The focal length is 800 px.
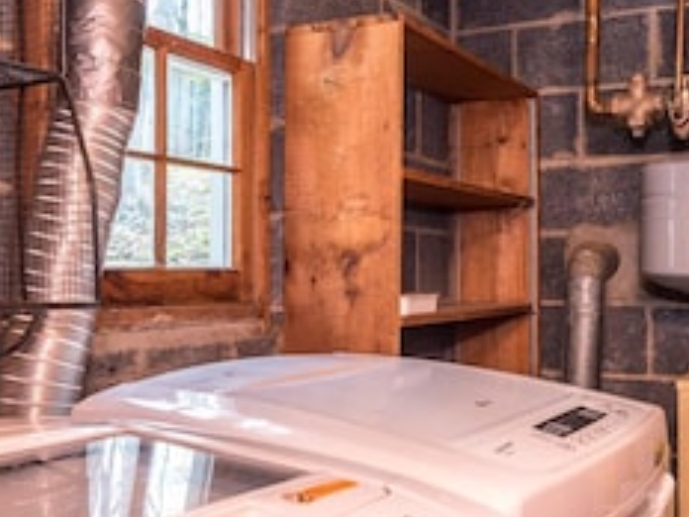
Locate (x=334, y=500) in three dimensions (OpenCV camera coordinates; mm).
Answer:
(-3, 210, 708)

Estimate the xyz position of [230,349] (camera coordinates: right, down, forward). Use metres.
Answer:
(-0.21, 0.18, 1.66)

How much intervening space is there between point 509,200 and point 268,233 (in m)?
0.76

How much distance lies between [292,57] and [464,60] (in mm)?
411

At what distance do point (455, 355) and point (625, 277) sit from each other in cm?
53

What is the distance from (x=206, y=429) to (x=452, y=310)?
0.96 m

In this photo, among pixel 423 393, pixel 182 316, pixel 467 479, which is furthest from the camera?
pixel 182 316

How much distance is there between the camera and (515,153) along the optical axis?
7.48 ft

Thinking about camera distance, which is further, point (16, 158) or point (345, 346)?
point (345, 346)

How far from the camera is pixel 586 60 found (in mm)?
2128

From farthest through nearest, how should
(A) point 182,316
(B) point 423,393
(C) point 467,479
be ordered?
(A) point 182,316
(B) point 423,393
(C) point 467,479

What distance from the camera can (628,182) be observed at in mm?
2147

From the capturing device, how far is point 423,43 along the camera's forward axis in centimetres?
170

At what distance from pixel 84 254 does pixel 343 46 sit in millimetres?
723

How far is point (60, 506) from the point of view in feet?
2.65

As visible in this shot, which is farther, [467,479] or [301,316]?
[301,316]

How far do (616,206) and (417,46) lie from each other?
0.81 meters

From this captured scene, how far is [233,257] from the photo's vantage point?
5.77 ft

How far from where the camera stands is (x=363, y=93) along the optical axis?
162 cm

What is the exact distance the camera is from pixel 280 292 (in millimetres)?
1772

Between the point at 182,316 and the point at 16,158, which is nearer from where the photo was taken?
the point at 16,158

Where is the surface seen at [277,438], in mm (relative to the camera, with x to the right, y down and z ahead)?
(-65, 196, 902)

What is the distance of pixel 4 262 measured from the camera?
126cm
